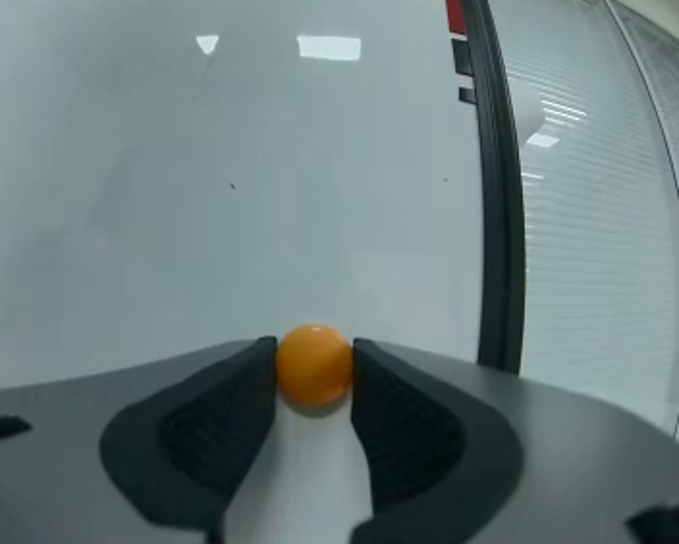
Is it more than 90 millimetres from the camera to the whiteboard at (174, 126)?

Yes

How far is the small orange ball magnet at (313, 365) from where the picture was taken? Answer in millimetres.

122 millimetres.

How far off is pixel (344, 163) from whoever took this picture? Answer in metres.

It's 0.124 metres away.

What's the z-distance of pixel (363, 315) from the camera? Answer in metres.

Roughly 0.121 metres from the viewpoint.

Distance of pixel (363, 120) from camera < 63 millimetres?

No

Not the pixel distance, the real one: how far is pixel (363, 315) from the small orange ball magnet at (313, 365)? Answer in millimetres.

Roughly 29 millimetres.

